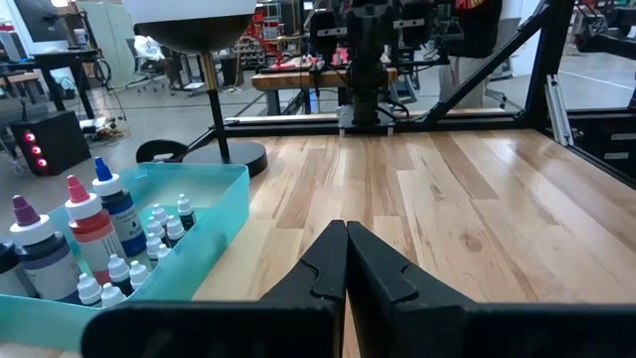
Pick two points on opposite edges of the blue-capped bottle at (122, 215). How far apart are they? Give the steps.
Physical size ≈ 12.0 cm
Endpoints: (95, 158), (141, 252)
Apparent size = √((141 - 95)² + (252 - 158)²) = 105 px
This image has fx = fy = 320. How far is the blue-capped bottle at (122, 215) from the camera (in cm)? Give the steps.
Distance = focal length · physical size / apparent size = 320 · 12.0 / 105 = 36.6 cm
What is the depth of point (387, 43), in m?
0.521
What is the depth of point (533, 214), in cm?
40.8
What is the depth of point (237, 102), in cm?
368.9
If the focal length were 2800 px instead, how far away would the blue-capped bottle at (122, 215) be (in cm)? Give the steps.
Distance = focal length · physical size / apparent size = 2800 · 12.0 / 105 = 320.0 cm
